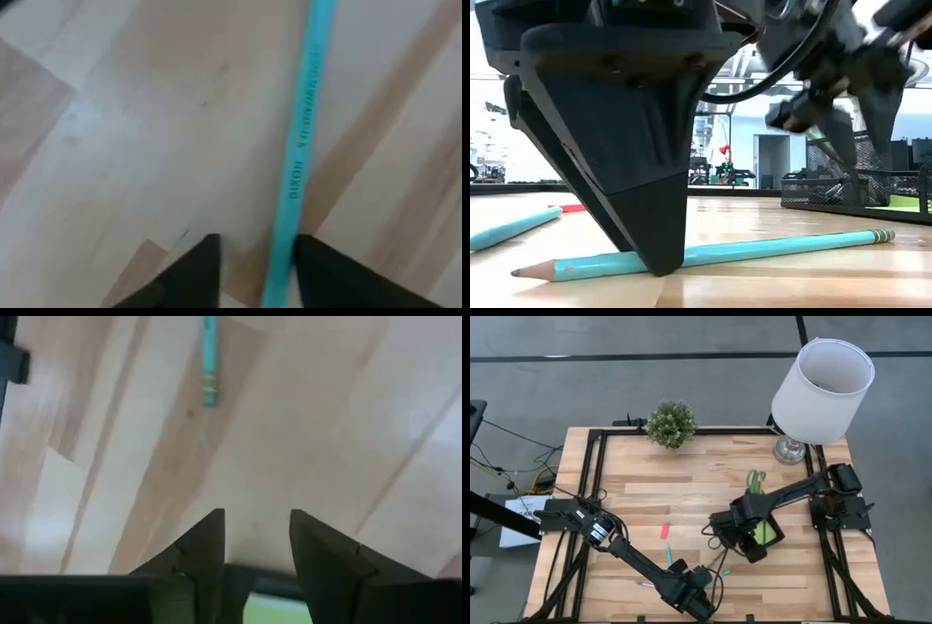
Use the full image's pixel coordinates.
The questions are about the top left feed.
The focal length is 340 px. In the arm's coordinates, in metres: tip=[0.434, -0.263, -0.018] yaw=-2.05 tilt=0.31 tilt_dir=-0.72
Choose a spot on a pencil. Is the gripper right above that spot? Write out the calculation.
Pencil: pixel (296, 180)
Spot straight below the gripper: (261, 252)
Gap right in the picture ≈ 0.007 m
Gap up in the picture ≈ 0.023 m
Picture right, in the arm's axes = (cos(yaw), sin(yaw)) = (cos(-2.05), sin(-2.05)) = (-0.461, -0.887)
Picture up, in the arm's axes = (-sin(yaw), cos(yaw)) = (0.887, -0.461)
Move = gap right * picture right + gap up * picture up = 0.007 * (-0.461, -0.887) + 0.023 * (0.887, -0.461) = (0.017, -0.017) m
New position = tip + move = (0.434, -0.263) + (0.017, -0.017) = (0.451, -0.280) m
Length of the move = sqrt(0.017^2 + (-0.017)^2) = 0.024 m
Lined up (within 0.02 m)? 0.024 >= 0.02, so no
